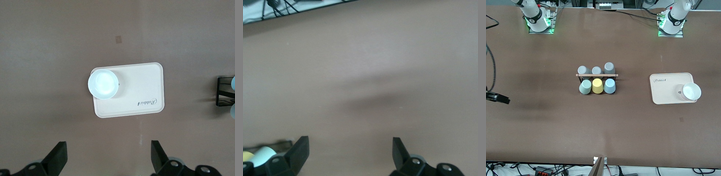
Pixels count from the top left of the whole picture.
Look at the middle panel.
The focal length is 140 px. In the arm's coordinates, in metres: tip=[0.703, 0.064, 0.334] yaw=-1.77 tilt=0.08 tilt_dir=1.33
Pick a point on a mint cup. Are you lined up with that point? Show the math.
Mint cup: at (261, 154)
Where the gripper would land: (365, 94)
Error right in the picture ≈ -0.317 m
Error up in the picture ≈ -0.172 m
Picture right, in the arm's axes = (cos(yaw), sin(yaw)) = (cos(-1.77), sin(-1.77)) = (-0.198, -0.980)
Picture up, in the arm's axes = (-sin(yaw), cos(yaw)) = (0.980, -0.198)
Move = error right × picture right + error up × picture up = -0.317 × (-0.198, -0.980) + (-0.172) × (0.980, -0.198) = (-0.106, 0.345) m
Target = tip + move = (0.703, 0.064) + (-0.106, 0.345) = (0.597, 0.409) m
Length of the move = √((-0.106)² + 0.345²) = 0.361 m
Lined up (within 0.02 m)? 0.361 ≥ 0.02, so no
